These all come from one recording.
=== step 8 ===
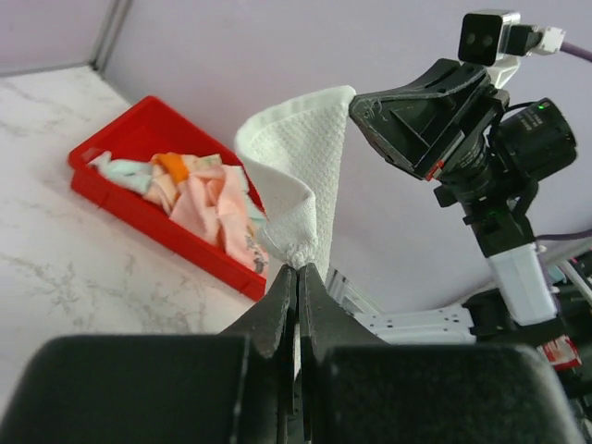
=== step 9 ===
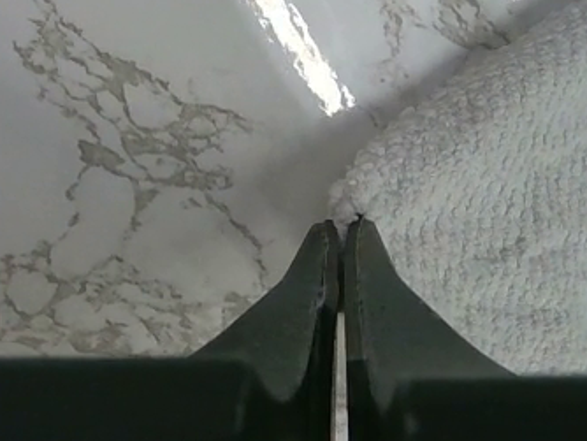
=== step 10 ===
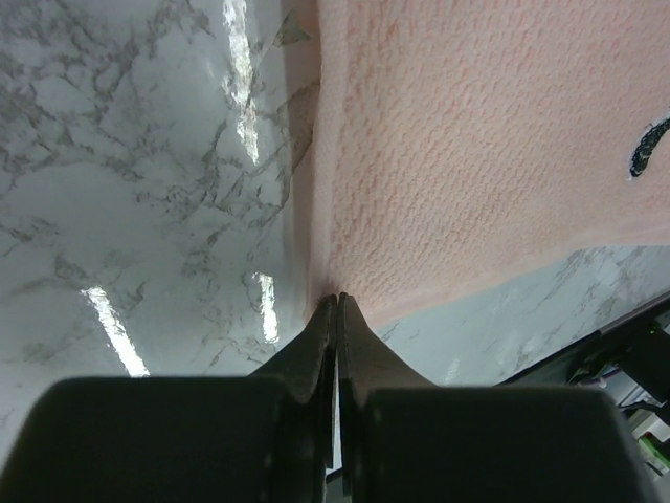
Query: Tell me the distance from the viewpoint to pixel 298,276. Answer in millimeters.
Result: 145
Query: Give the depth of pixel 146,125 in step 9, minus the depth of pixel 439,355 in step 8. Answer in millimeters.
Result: 109
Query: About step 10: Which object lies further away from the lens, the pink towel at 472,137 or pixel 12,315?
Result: pink towel at 472,137
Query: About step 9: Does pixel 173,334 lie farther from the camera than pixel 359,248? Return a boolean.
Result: true
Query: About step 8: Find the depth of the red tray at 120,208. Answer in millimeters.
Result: 607
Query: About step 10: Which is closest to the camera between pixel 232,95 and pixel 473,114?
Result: pixel 232,95
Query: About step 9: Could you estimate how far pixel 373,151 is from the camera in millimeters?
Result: 162
